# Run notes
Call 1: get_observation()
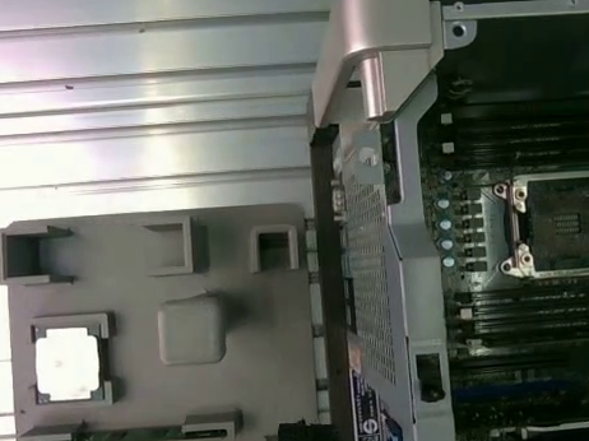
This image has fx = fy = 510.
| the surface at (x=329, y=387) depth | 0.354 m |
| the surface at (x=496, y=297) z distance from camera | 0.362 m |
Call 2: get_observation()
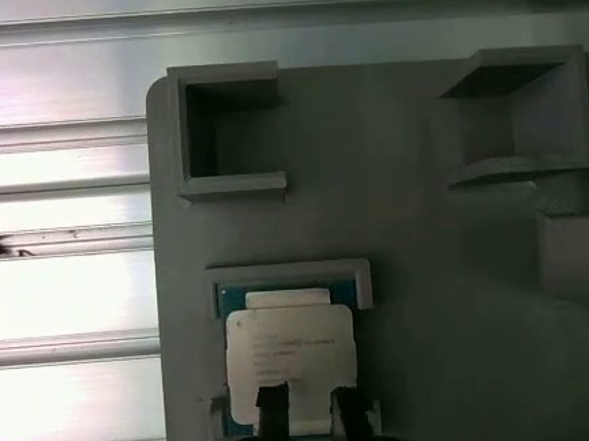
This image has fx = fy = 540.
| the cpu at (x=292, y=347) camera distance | 0.181 m |
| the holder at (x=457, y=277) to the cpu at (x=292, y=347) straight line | 0.067 m |
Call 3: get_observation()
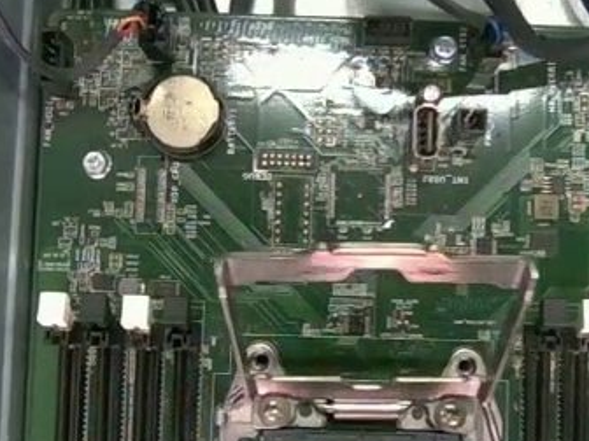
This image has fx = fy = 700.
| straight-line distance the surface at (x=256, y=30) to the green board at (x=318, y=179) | 0.045 m |
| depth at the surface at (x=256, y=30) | 0.200 m |
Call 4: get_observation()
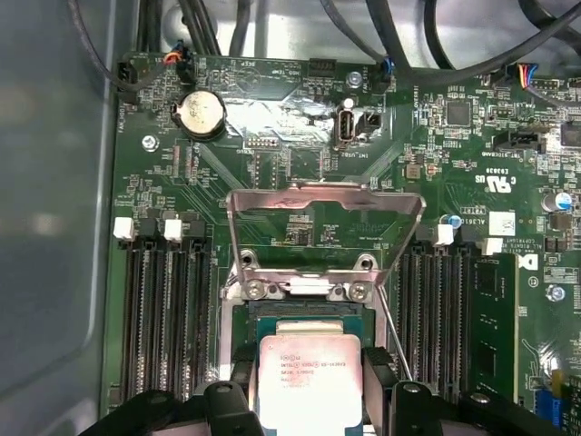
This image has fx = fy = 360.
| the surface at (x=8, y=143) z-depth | 0.103 m |
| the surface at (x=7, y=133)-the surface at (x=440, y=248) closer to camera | The surface at (x=7, y=133) |
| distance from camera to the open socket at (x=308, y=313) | 0.155 m |
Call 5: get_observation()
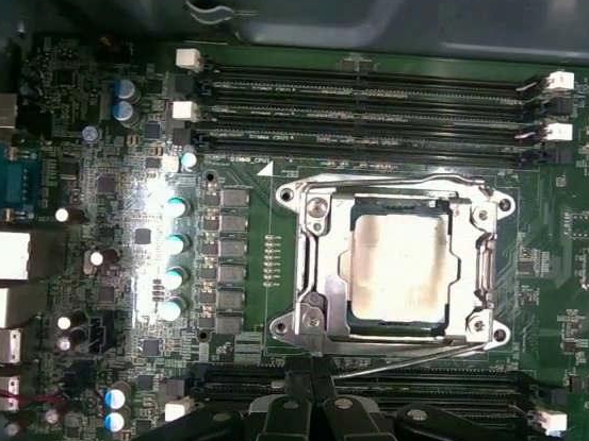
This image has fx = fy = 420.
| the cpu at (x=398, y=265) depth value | 0.175 m |
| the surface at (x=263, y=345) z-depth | 0.179 m |
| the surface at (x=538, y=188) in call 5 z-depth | 0.187 m |
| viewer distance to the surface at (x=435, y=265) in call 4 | 0.166 m |
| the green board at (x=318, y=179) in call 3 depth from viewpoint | 0.194 m |
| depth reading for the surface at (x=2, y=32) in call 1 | 0.378 m |
